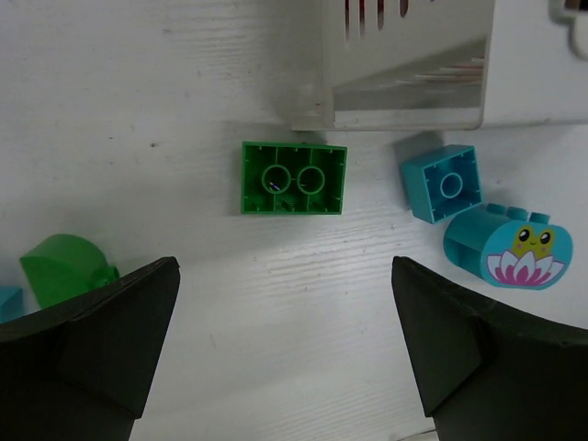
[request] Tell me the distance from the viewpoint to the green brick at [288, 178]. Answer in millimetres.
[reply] About 161 millimetres
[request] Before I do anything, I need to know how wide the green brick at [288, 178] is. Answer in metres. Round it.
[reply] About 0.03 metres
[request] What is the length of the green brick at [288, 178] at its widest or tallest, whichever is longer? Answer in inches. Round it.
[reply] About 2 inches
